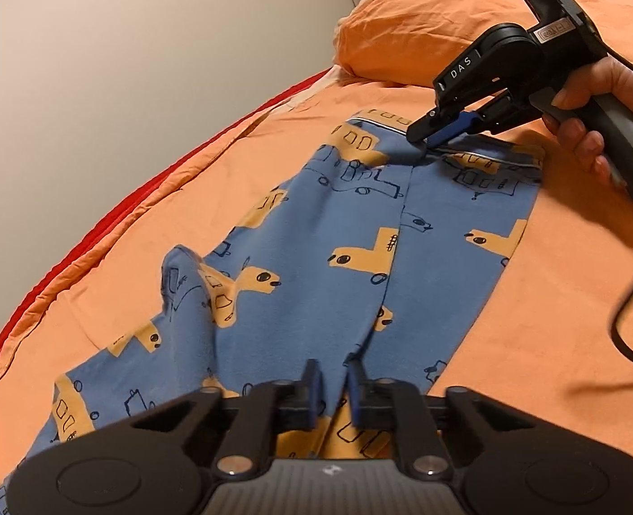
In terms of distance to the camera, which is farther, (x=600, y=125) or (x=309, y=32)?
(x=309, y=32)

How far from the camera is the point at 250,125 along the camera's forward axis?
538mm

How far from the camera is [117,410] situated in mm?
180

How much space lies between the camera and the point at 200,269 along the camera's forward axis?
0.695 ft

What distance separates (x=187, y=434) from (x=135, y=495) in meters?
0.02

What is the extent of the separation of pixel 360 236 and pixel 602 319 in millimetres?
163

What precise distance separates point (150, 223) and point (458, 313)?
366 mm

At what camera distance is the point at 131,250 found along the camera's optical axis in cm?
35.3

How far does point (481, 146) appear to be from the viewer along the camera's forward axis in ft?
0.89

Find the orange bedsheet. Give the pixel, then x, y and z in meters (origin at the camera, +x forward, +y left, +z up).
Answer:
(577, 316), at (0.134, -0.137, -0.028)

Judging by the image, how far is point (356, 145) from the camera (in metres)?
0.29

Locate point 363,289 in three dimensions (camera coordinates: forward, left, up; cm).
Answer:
(19.2, -2.7, -1.9)

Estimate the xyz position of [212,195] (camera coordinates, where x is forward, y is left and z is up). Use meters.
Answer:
(0.376, 0.122, 0.074)

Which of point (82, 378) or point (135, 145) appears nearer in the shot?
point (82, 378)

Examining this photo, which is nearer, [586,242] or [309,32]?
[586,242]

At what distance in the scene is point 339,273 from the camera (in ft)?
0.67

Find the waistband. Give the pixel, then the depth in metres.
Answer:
[463,152], 0.272 metres

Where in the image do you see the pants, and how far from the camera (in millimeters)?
(329, 254), 218 millimeters

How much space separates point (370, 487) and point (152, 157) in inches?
58.23

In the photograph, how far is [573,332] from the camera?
12.9 cm
